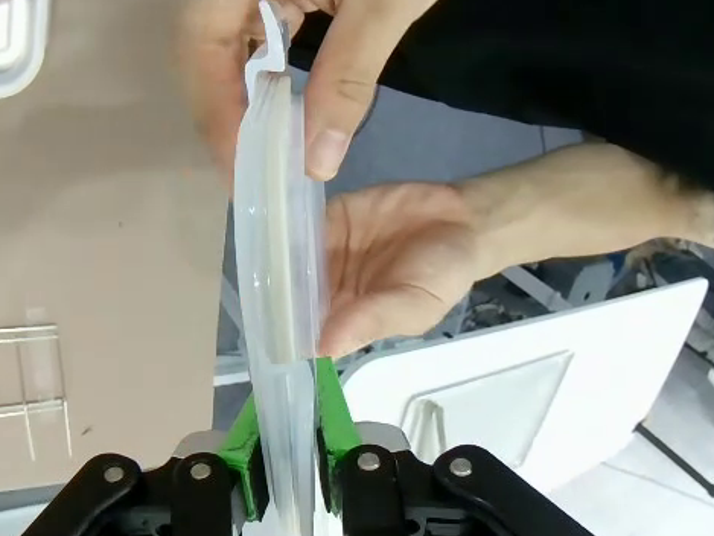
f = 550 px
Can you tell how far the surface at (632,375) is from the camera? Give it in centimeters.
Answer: approx. 128.1cm
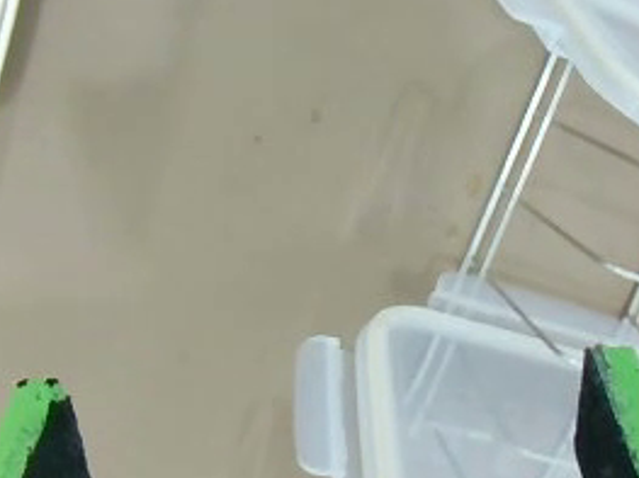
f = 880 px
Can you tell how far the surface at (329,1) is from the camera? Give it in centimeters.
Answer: approx. 35.3cm
